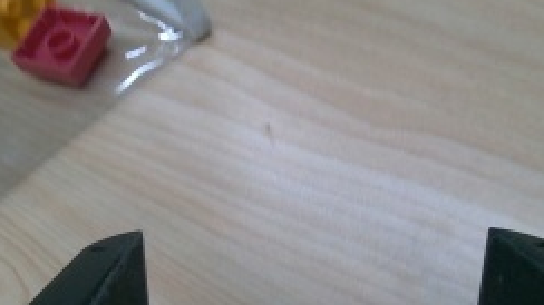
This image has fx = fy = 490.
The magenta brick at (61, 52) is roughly three centimetres across.
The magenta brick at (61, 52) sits twenty centimetres from the camera.
